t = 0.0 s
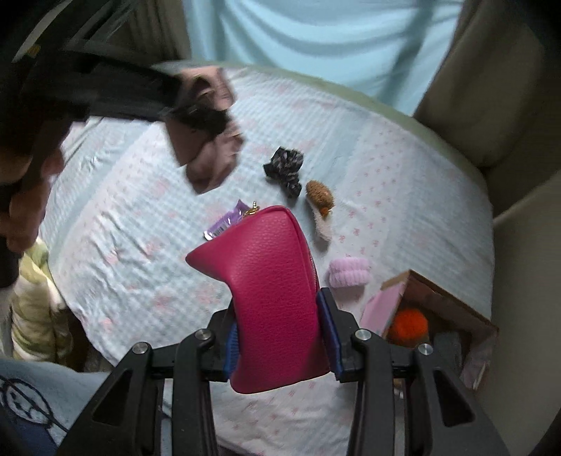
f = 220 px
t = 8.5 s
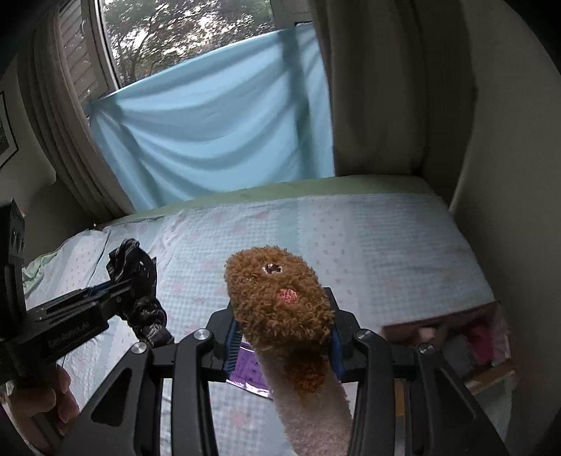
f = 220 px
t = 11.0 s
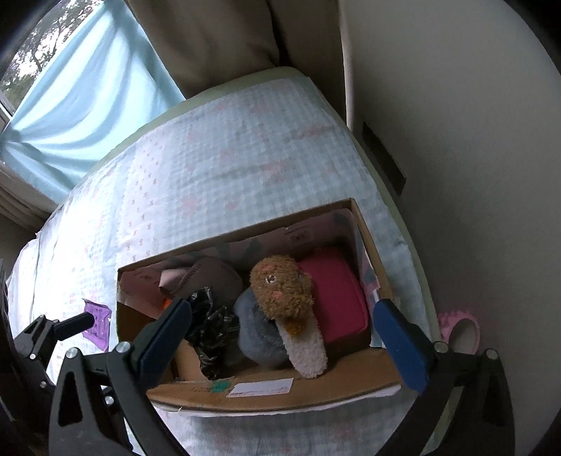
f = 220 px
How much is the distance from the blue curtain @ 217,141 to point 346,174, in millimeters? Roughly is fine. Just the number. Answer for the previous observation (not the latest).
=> 678
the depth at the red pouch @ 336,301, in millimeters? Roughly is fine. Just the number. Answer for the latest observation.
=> 228
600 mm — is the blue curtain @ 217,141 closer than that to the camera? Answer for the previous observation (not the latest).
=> no
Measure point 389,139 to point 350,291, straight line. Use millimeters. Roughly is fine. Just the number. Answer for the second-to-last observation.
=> 622
